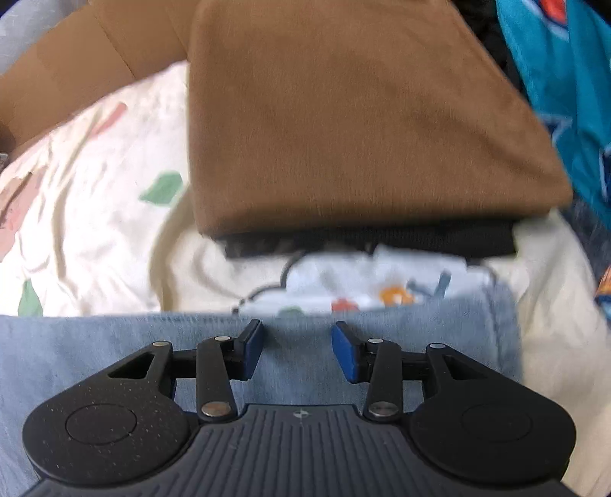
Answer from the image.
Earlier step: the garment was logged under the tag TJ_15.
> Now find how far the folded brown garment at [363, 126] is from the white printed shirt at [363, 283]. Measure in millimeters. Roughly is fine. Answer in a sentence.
The folded brown garment at [363, 126] lies at a distance from the white printed shirt at [363, 283] of about 93 millimeters.
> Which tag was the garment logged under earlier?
The garment was logged under the tag TJ_15.
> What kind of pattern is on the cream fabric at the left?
It has scattered printed shapes in green and faded pink on a cream background.
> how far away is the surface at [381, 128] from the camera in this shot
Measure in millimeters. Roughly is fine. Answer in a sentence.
The camera's distance to the surface at [381, 128] comes out to 143 millimeters.
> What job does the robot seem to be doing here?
Sorting or folding clothes
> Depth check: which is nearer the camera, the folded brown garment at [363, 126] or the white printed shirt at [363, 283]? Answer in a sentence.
Depth-wise, of the folded brown garment at [363, 126] and the white printed shirt at [363, 283], the nearer is the folded brown garment.
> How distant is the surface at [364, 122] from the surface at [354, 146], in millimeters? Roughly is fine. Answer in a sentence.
Going straight from the surface at [354, 146] to the surface at [364, 122] covers 17 millimeters.
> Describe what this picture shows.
A black two-fingered gripper is over a blue-grey piece of fabric, with a folded brown garment and several printed fabrics lying around it.
